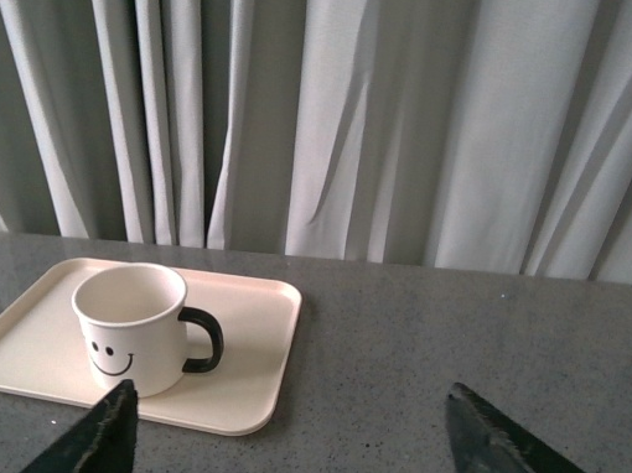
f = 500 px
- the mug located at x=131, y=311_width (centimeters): 9.9
